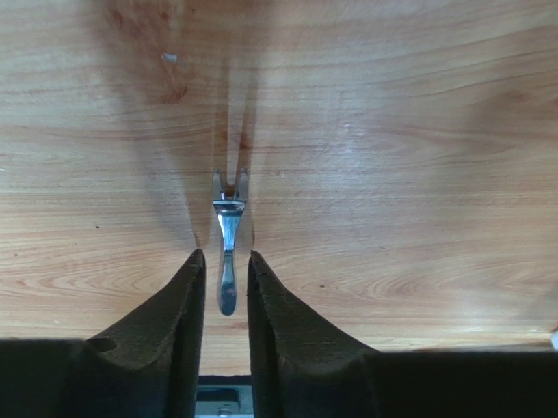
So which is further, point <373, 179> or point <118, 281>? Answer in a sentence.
Point <118, 281> is more distant.
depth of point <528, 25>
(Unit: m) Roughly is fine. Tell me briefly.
About 0.08 m.
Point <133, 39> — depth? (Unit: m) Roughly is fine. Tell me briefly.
Approximately 0.08 m.
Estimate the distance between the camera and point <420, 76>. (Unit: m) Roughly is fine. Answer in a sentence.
The depth is 0.09 m.
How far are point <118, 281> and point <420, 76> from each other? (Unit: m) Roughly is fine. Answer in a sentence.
It's about 0.13 m.
